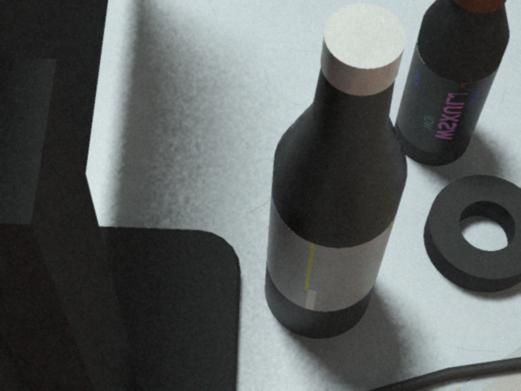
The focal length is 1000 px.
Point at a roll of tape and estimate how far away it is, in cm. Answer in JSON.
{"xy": [458, 251], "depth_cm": 56.0}
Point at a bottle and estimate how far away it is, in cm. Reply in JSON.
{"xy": [338, 180], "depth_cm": 41.6}
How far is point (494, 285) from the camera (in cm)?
56.1
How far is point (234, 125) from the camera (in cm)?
61.9
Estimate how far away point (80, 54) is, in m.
0.49
